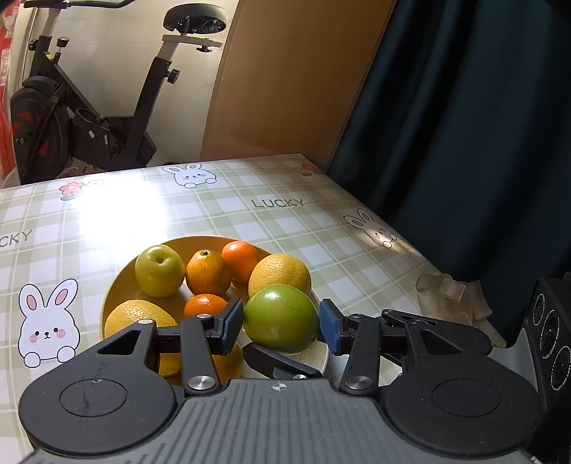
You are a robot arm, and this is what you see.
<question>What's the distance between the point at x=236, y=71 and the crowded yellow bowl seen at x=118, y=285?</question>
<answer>0.473 meters</answer>
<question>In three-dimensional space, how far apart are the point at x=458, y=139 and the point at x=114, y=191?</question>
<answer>0.542 meters</answer>
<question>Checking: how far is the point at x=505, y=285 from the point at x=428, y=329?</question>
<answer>0.422 meters</answer>
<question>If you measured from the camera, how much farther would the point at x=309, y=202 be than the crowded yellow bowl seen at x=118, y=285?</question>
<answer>0.241 meters</answer>
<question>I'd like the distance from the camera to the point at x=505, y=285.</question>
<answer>0.335 meters</answer>
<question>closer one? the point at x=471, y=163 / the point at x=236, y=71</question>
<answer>The point at x=471, y=163</answer>
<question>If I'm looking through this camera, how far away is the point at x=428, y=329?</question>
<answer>0.084 meters</answer>
